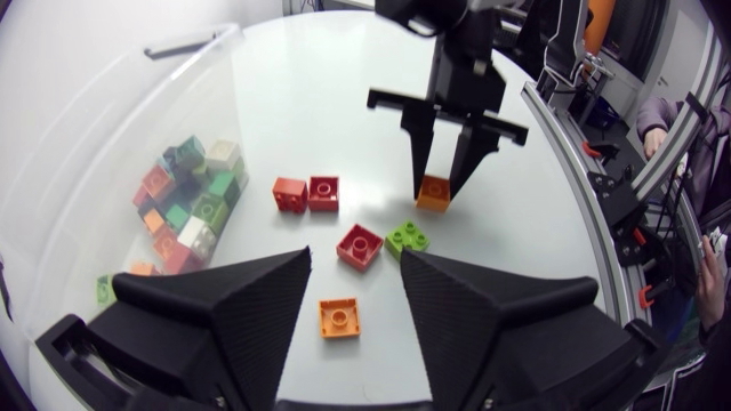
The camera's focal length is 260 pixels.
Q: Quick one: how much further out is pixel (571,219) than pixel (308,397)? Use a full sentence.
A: The depth gap between pixel (308,397) and the farther pixel (571,219) is 113 millimetres.
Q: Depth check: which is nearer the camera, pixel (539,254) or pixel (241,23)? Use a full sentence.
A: Of the two, pixel (539,254) and pixel (241,23), the one nearest the camera is pixel (539,254).
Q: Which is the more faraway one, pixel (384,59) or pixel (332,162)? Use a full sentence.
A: Checking pixel (384,59) against pixel (332,162), the farther from the camera turns out to be pixel (384,59).
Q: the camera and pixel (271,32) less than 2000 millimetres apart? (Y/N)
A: Y
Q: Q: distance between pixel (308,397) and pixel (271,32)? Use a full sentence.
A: As the crow flies, pixel (308,397) to pixel (271,32) is 847 millimetres.
